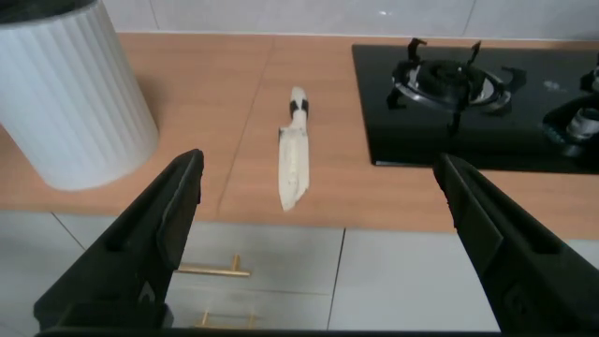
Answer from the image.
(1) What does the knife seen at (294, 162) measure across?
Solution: 3.9 centimeters
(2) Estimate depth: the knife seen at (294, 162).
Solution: 39.1 centimeters
